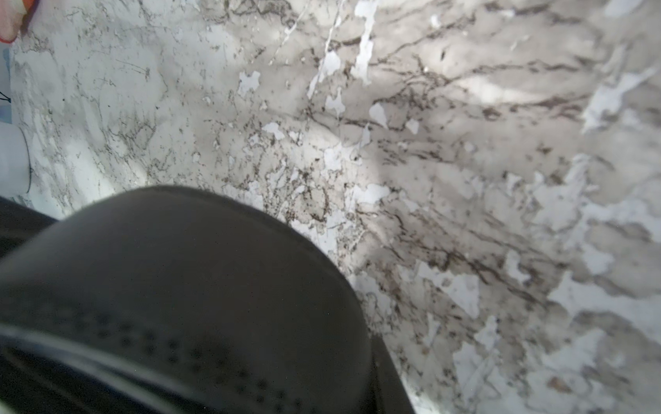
**Question:** in the picture how much farther away the surface at x=223, y=175 is than the surface at x=545, y=63
[cm]
**Answer:** 7.8cm

**Question:** What's the depth of the surface at x=304, y=201 in this frame, in cm?
**Answer:** 12.0cm

**Question:** How far does the surface at x=525, y=103 lie from the point of view of this shot, in cm?
**Answer:** 7.4cm

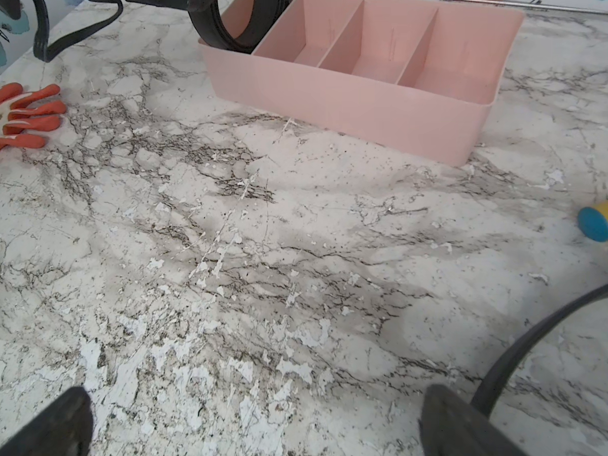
**Question:** What's the depth of the desk at x=179, y=252 in this frame, in cm?
**Answer:** 31.1cm

**Question:** How far does the pink divided tray at x=352, y=105 lie from the point of view of this shot, in cm?
**Answer:** 32.5cm

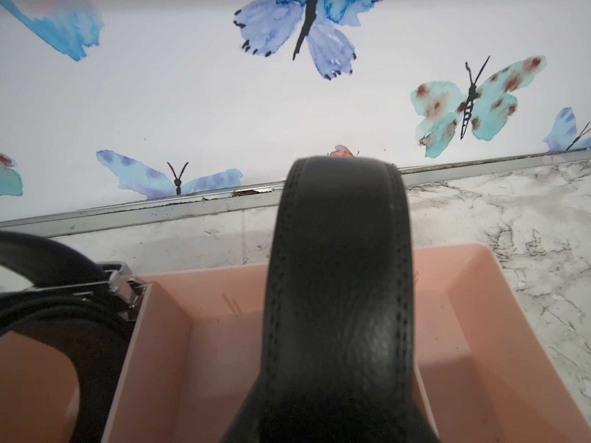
**Question:** What's the depth of the surface at x=549, y=143 in this frame, in cm?
**Answer:** 32.7cm

**Question:** How far does the surface at x=27, y=42 lie from the point of view of this shot, in cm?
**Answer:** 20.8cm

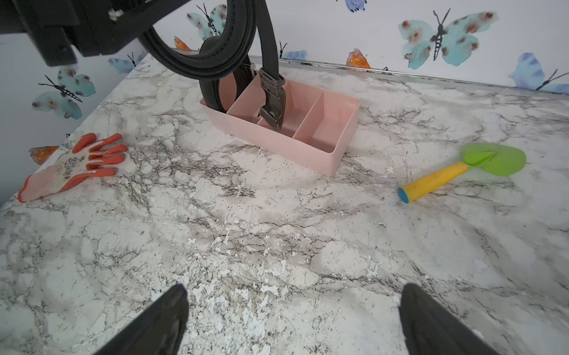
**Question:** What's the depth of the storage roll at x=329, y=137 in this frame, in cm?
**Answer:** 42.2cm

**Question:** How far does the surface at x=407, y=265 lie from the point of view of this shot, in cm?
**Answer:** 30.4cm

